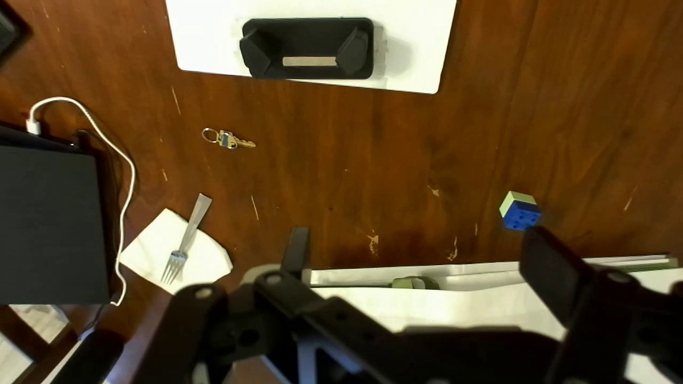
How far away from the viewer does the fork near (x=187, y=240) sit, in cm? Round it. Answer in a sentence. Seen from the camera, the fork near (x=187, y=240) lies at a depth of 63 centimeters.
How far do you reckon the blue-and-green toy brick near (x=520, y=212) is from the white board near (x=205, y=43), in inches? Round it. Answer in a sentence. The real-world distance between the blue-and-green toy brick near (x=520, y=212) and the white board near (x=205, y=43) is approximately 17 inches.
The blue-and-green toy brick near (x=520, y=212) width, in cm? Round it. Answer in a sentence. The blue-and-green toy brick near (x=520, y=212) is approximately 5 centimeters in width.
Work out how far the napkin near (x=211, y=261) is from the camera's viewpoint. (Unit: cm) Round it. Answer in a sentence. The camera is separated from the napkin near (x=211, y=261) by 65 centimeters.
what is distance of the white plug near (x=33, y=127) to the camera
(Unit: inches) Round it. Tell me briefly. The depth of the white plug near (x=33, y=127) is 20 inches.
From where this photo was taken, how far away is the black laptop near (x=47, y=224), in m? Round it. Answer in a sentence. The estimated depth of the black laptop near (x=47, y=224) from the camera is 0.58 meters.
